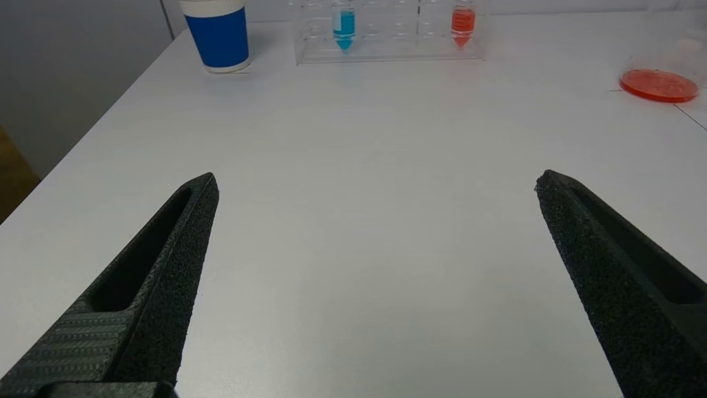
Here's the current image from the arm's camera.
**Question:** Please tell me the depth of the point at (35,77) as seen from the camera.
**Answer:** Approximately 791 mm.

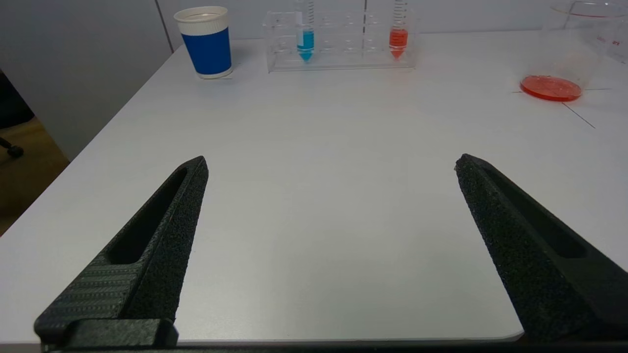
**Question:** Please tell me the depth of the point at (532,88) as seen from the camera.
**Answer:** Approximately 439 mm.

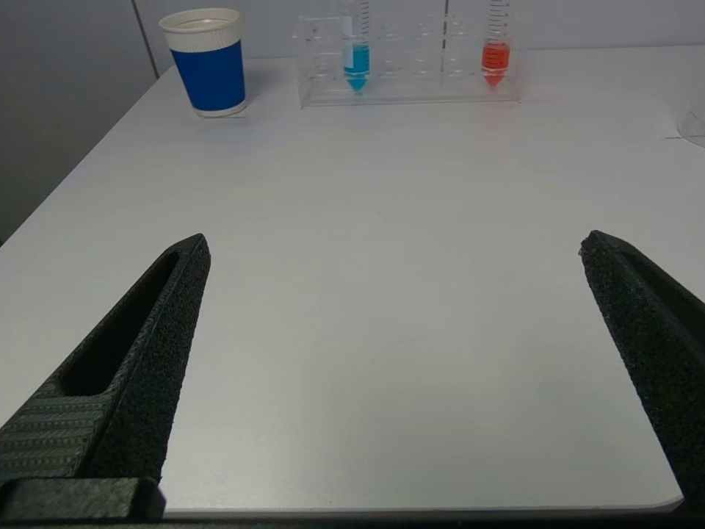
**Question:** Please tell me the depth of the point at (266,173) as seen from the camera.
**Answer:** Approximately 427 mm.

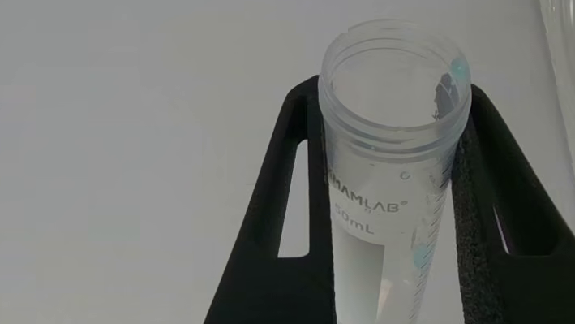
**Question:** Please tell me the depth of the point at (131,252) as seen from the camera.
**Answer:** Approximately 380 mm.

